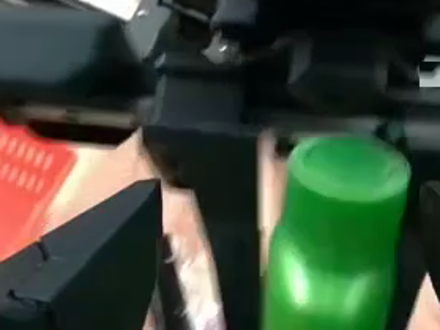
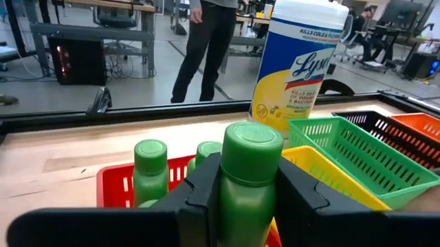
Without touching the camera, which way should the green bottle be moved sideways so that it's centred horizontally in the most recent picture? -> Right.
